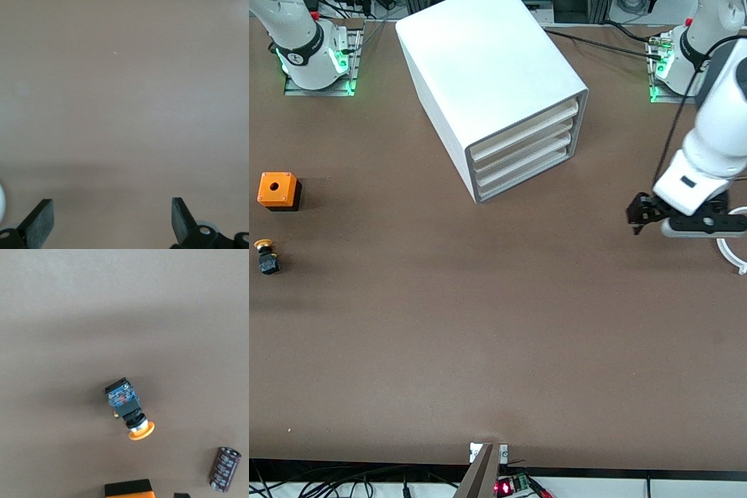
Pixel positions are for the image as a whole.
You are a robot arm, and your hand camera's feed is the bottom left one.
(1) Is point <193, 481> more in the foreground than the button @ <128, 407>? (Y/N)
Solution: N
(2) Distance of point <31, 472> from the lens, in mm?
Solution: Maybe 446mm.
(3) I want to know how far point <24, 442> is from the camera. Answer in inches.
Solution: Approximately 17.0in.
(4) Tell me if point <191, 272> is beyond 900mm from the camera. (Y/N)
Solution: N
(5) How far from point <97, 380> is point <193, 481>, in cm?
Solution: Close to 22.5cm.
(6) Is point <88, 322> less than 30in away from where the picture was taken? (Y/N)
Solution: Y
